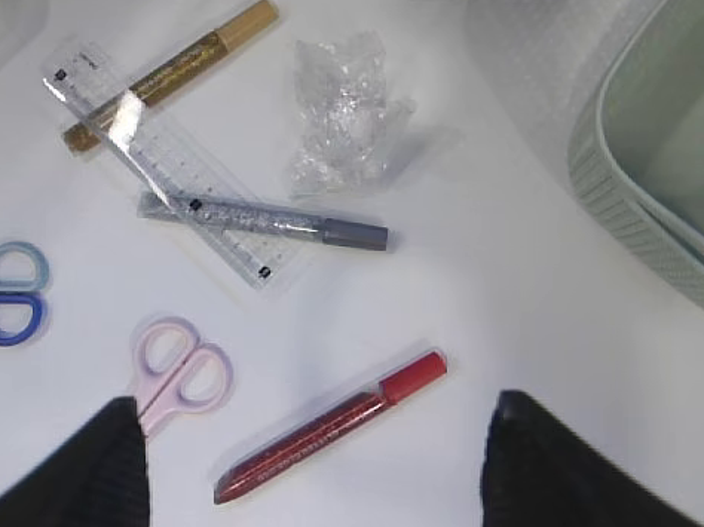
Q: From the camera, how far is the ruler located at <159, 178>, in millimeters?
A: About 379 millimeters from the camera.
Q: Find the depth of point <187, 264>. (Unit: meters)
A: Roughly 0.378 meters from the viewpoint.
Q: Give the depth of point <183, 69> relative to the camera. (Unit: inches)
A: About 15.1 inches from the camera.
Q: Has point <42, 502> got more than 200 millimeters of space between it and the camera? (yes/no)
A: no
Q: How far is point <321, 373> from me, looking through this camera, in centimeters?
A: It's about 37.0 centimeters away.
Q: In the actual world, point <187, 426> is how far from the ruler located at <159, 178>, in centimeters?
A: Best guess: 12.9 centimeters.
